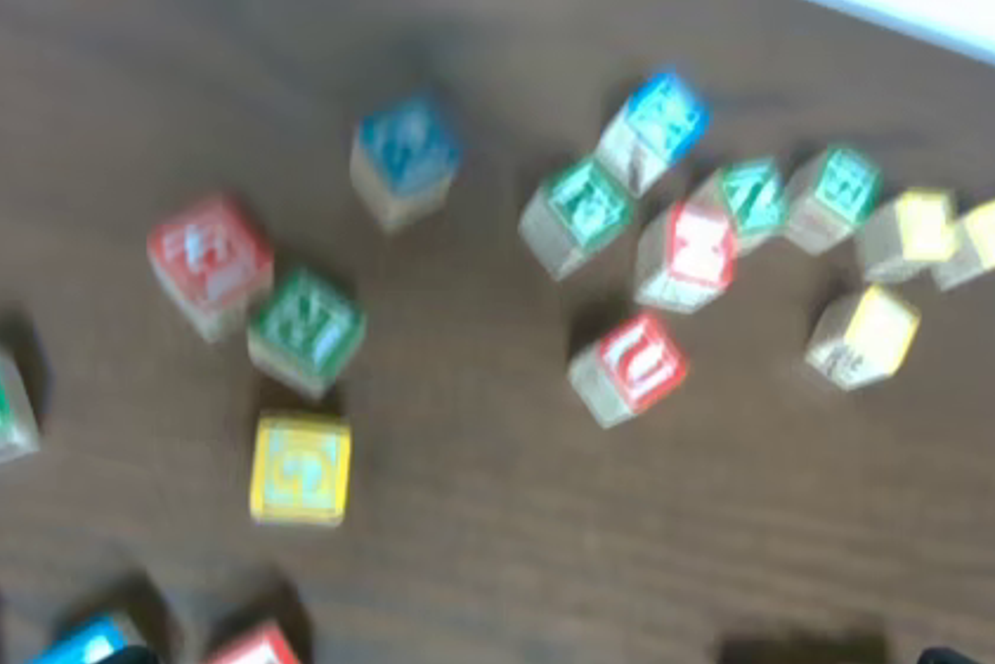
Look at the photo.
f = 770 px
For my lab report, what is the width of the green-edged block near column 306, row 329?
35 millimetres
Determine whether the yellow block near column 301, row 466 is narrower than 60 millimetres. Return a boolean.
True
